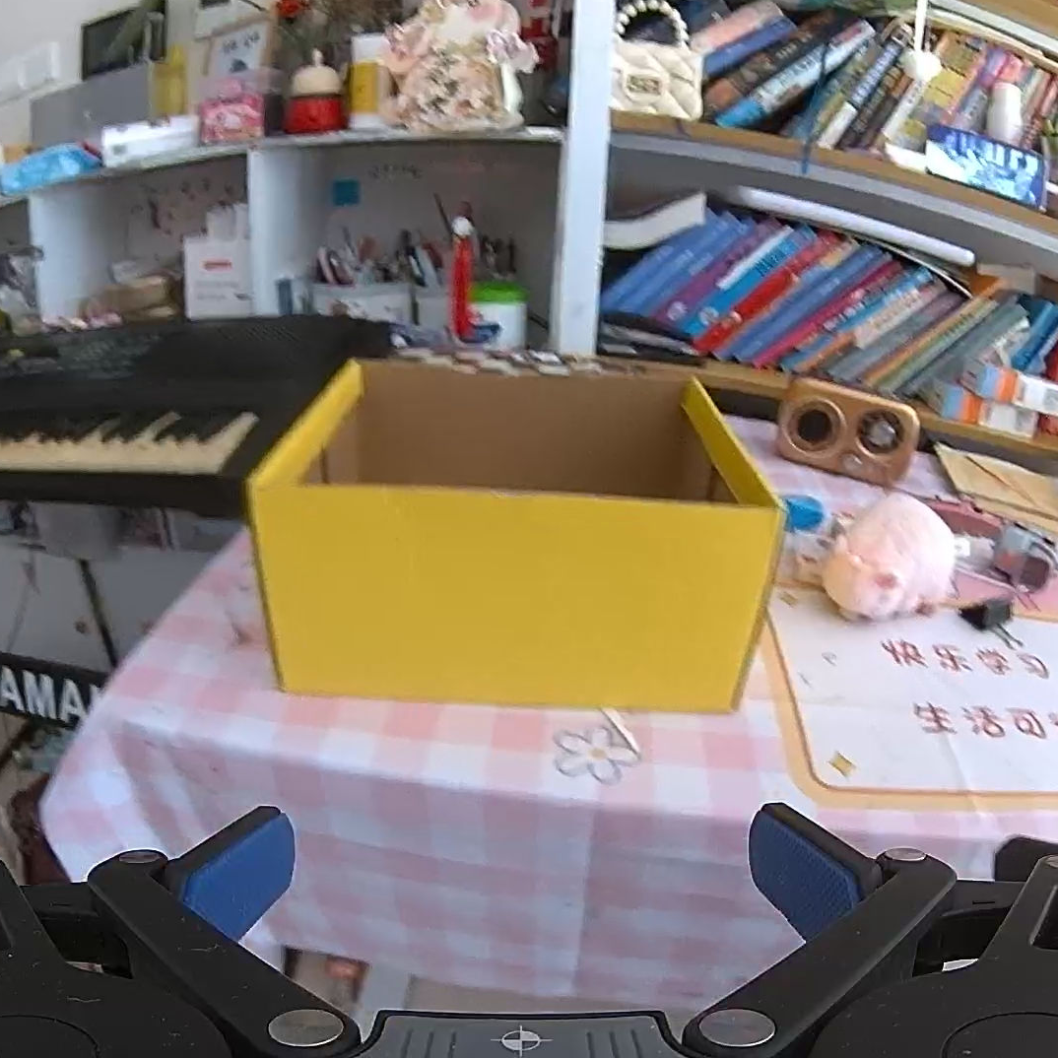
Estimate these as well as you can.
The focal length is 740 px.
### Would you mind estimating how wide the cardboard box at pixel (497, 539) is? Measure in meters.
0.235 meters

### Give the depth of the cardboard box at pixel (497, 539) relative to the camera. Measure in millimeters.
314 millimeters

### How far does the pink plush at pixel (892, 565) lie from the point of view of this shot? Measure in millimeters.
417 millimeters

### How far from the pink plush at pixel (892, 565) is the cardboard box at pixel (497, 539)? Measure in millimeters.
261 millimeters

